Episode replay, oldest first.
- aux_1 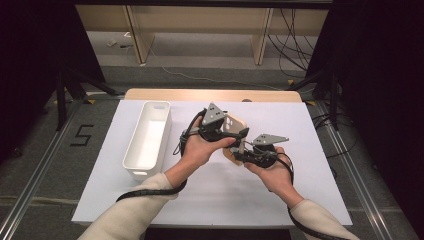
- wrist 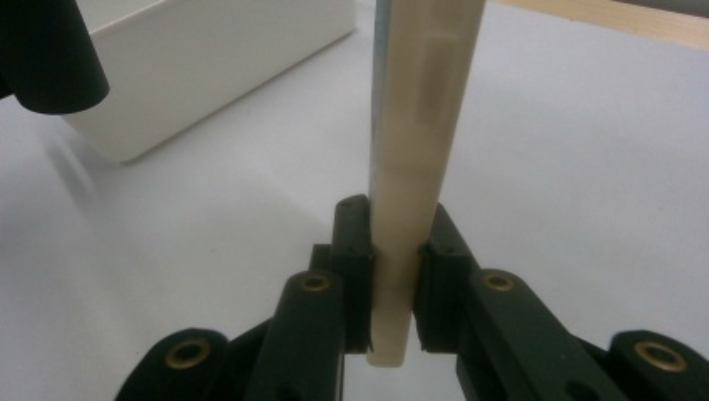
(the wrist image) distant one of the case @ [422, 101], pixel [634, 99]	pixel [634, 99]
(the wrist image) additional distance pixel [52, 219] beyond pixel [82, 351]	7 cm
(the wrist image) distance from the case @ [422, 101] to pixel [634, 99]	27 cm
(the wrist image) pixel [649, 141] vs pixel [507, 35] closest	pixel [649, 141]
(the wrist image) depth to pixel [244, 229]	23 cm
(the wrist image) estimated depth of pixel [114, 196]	27 cm
